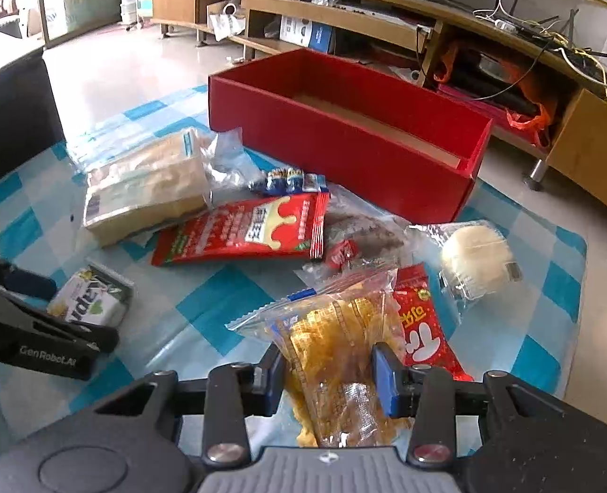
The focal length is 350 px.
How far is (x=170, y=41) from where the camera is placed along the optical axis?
151.2cm

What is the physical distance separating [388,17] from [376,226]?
0.817 m

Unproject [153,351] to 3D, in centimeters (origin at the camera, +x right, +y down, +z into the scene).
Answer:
(-10.2, 6.9, 21.4)

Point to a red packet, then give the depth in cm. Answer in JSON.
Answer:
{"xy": [419, 322], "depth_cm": 22.2}

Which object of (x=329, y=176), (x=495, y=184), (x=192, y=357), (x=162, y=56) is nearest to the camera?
(x=192, y=357)

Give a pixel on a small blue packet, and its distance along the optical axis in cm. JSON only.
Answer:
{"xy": [290, 181], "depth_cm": 29.5}

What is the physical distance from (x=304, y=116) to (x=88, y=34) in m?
2.678

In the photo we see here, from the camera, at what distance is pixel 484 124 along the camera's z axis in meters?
0.364

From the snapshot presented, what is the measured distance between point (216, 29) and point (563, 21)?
1.247m

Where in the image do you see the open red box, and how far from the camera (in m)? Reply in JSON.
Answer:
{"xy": [349, 129], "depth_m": 0.283}

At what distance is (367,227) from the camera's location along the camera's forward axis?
24.6cm

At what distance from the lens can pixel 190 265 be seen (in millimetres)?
260

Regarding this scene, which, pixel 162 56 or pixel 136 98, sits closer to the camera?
pixel 136 98

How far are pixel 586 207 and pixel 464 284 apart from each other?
0.988 meters

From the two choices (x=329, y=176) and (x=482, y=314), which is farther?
(x=329, y=176)

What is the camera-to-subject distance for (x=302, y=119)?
0.303m

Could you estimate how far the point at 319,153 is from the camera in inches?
12.39

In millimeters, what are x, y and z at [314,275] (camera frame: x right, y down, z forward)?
(7, 19, 232)

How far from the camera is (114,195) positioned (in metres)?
0.242

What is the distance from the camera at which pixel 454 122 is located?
38.1 centimetres
